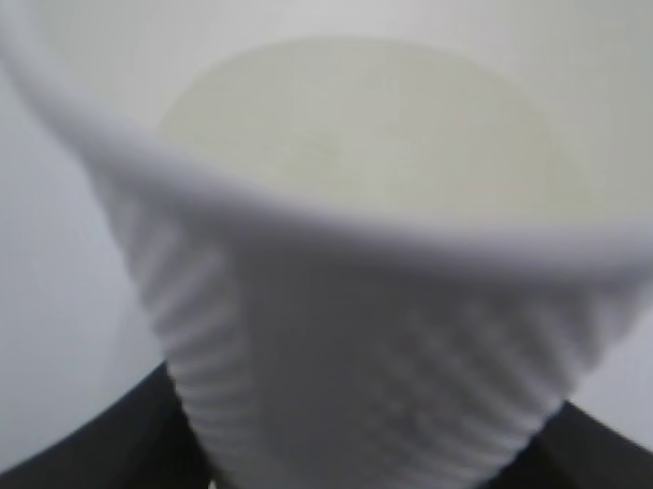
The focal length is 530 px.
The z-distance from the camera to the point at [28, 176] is 21 cm.
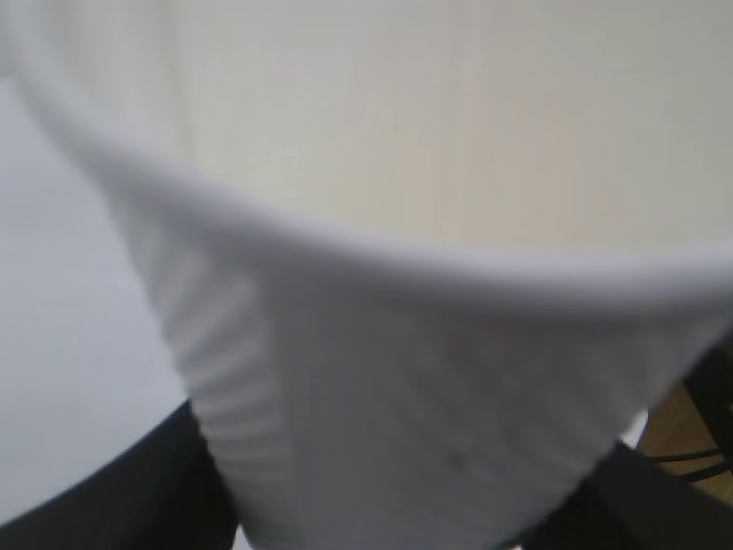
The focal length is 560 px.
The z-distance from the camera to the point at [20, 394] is 28 cm.
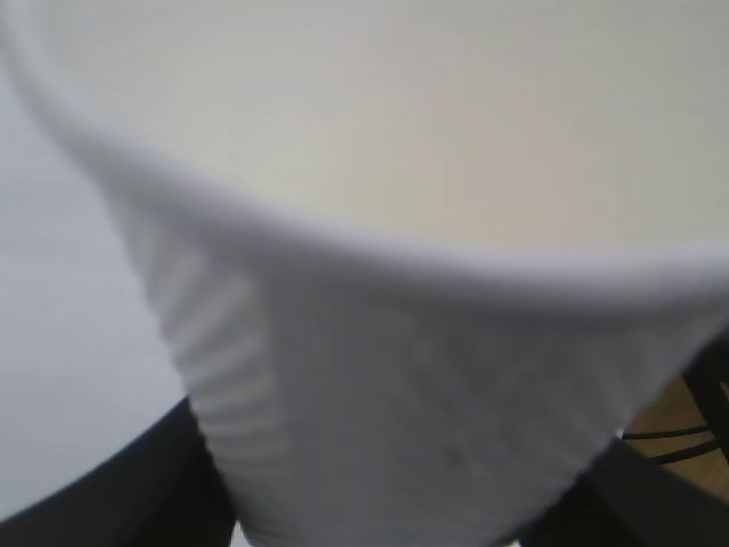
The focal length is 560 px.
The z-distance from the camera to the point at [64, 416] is 27 cm.
